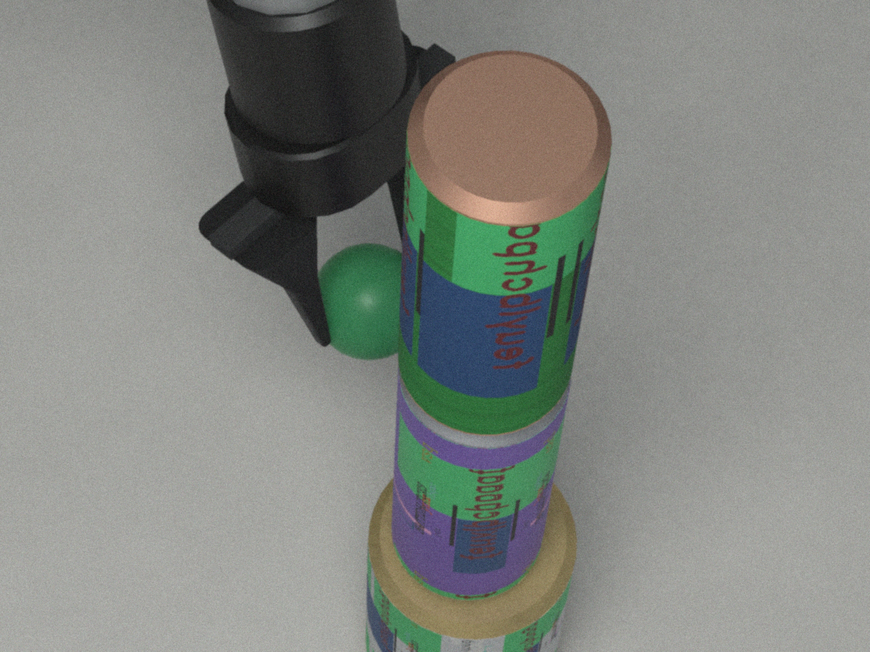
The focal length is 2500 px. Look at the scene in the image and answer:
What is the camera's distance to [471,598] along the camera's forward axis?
0.860 meters

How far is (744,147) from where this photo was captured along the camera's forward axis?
3.567ft

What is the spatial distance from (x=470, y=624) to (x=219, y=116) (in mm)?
314

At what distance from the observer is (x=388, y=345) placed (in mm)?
899

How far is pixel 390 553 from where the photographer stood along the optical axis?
87.5cm

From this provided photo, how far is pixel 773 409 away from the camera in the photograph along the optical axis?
40.49 inches

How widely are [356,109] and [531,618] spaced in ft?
0.652

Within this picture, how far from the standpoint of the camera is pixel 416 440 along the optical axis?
0.770m

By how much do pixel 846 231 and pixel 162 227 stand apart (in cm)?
29.2

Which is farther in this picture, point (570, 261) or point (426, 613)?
point (426, 613)

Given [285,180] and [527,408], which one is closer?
[527,408]

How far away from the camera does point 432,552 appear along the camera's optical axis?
833 mm

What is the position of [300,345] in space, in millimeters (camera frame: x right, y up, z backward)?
(-56, -8, -1035)

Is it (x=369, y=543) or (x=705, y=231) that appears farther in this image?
(x=705, y=231)

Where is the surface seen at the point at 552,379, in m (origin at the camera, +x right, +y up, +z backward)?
(0.034, -0.016, -0.727)

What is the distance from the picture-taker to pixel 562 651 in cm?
97.6

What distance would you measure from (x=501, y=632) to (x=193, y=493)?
18.6 cm

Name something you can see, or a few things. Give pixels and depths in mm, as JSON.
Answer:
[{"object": "ball", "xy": [362, 300], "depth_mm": 890}]
